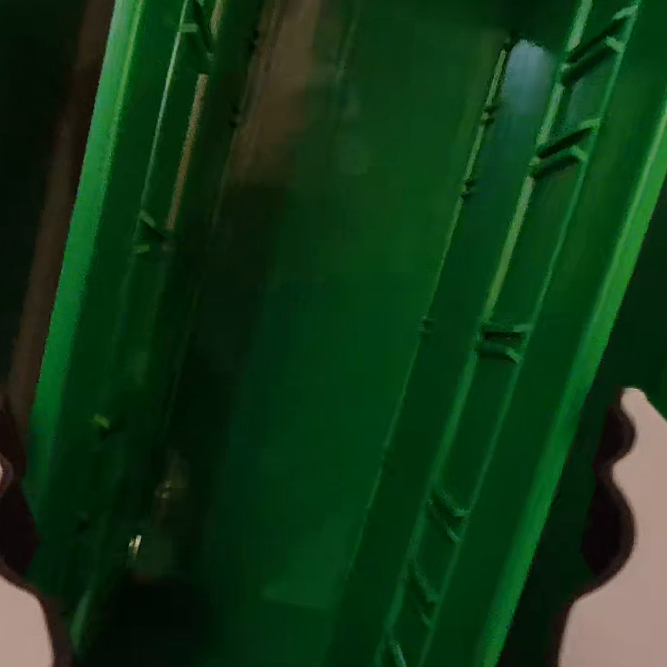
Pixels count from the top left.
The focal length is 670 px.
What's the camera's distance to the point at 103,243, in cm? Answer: 13.0
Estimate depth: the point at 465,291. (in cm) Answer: 20.3
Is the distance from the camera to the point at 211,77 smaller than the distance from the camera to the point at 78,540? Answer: nope
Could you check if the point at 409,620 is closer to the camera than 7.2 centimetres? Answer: nope
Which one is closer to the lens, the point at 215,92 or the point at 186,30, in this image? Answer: point at 186,30
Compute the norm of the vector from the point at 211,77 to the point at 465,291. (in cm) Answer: 9.0
